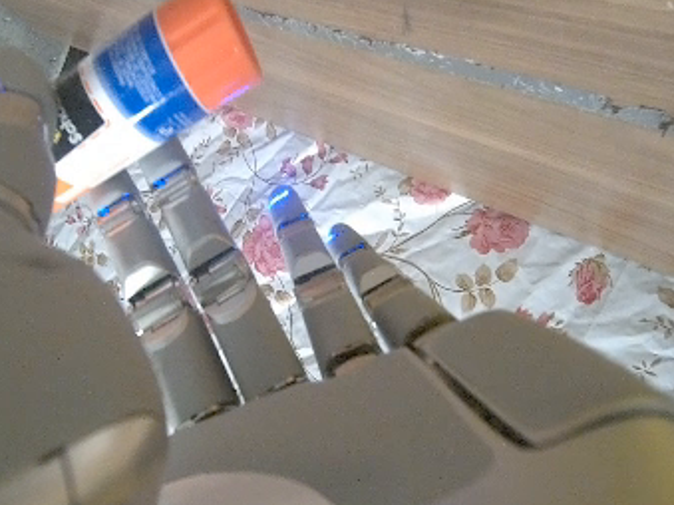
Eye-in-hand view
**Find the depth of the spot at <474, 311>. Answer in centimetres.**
Around 49.7 cm.

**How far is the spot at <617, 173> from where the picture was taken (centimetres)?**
Maybe 32.6 cm.

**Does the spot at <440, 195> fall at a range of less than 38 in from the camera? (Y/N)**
Y

